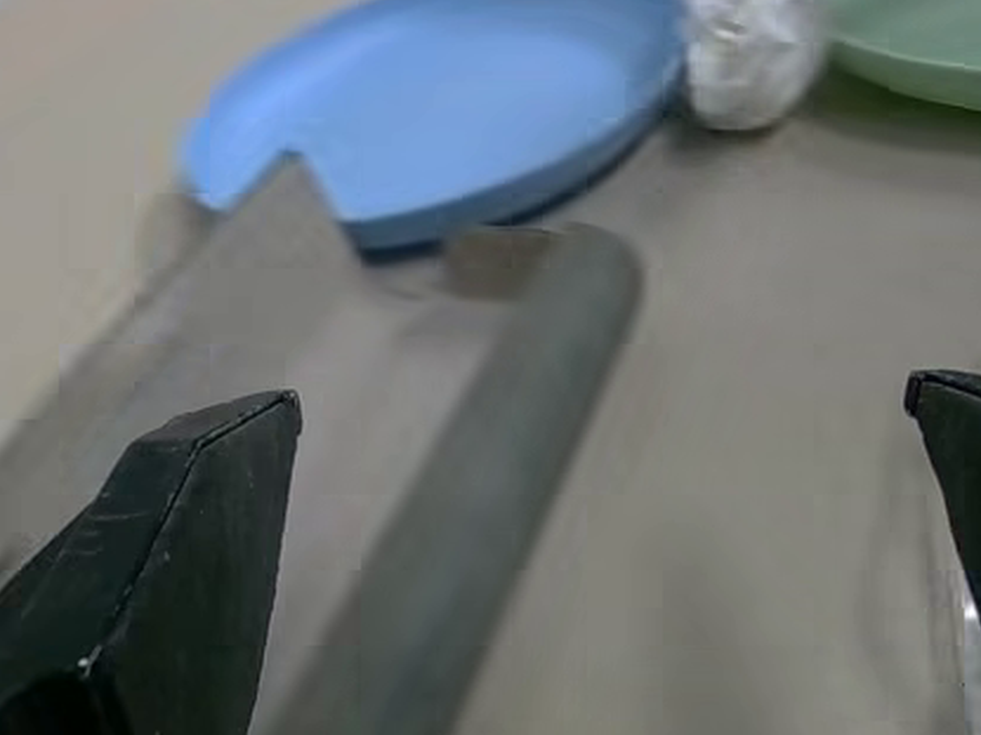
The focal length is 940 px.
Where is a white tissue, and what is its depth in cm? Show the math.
Location: (755, 53)
Opposite edges: (690, 32), (826, 36)
Span in pixels = √((826 - 690)² + (36 - 32)²) = 136 px
Actual span ≈ 4.4 cm
Depth = focal length × actual span / span in pixels = 940 × 4.4 / 136 = 30.4 cm
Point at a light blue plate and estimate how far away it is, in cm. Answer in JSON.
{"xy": [536, 88], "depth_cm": 35.4}
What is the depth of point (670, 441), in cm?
21.5
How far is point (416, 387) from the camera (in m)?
0.24
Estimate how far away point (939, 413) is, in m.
0.10
